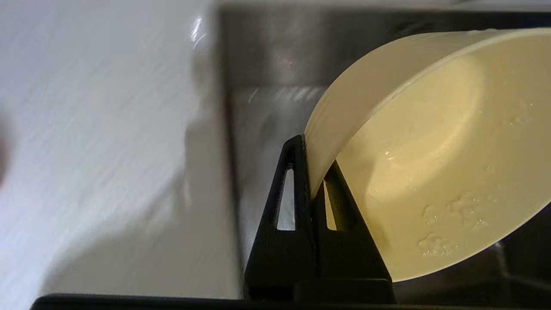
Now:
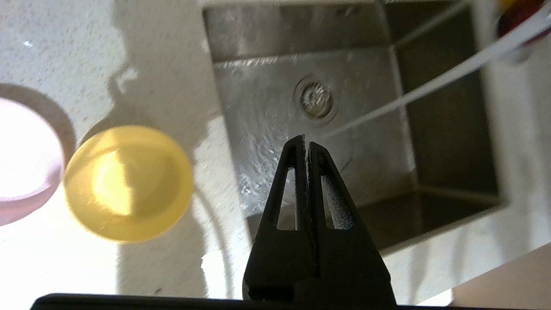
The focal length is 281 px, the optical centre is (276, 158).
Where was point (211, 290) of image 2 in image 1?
out of view
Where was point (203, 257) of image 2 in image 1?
out of view
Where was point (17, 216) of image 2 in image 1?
out of view
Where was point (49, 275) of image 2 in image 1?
out of view
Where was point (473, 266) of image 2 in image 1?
out of view
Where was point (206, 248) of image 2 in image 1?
out of view
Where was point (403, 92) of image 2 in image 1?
hidden
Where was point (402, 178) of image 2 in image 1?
[480, 257]
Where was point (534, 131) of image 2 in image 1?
out of view
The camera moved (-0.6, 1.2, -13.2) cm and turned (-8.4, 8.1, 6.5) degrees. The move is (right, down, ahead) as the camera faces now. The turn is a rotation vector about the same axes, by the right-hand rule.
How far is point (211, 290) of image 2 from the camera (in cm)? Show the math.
In image 1: out of view, so can't triangulate
Depth: about 35.4 cm
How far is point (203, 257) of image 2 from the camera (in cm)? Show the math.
In image 1: out of view, so can't triangulate
Depth: about 35.3 cm
